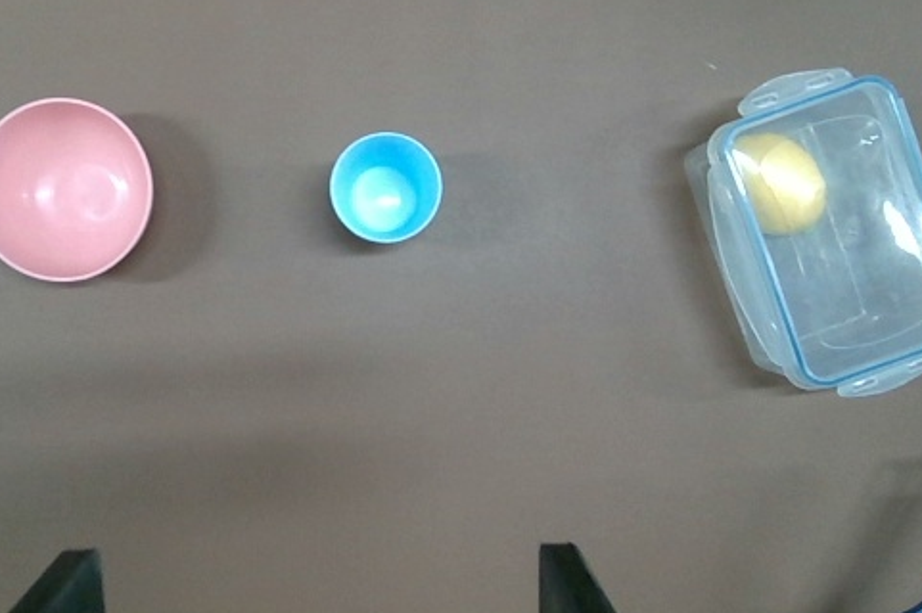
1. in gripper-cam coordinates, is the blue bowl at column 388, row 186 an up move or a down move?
Up
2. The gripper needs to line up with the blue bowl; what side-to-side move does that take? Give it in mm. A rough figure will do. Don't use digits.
Right by twenty-seven millimetres
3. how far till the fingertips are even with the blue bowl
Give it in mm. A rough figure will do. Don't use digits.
Four hundred thirty-six millimetres
